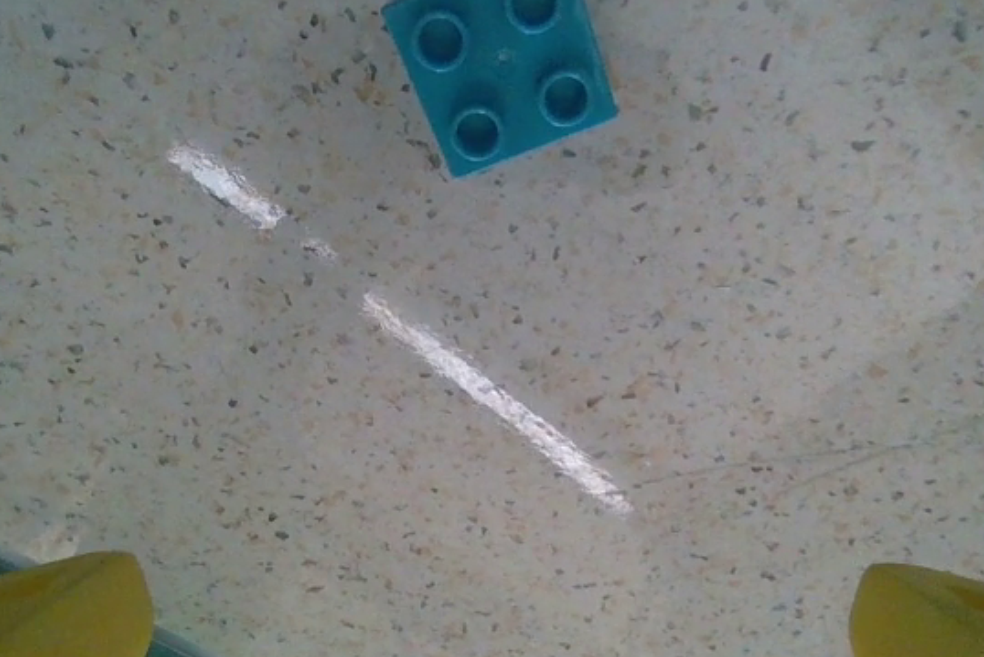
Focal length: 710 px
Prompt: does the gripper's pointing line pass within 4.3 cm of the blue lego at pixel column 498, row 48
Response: no

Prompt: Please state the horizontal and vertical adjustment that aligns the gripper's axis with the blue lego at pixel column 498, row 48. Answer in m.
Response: Left by 0.001 m and up by 0.062 m.

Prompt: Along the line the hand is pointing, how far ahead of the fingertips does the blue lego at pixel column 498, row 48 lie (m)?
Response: 0.059 m.

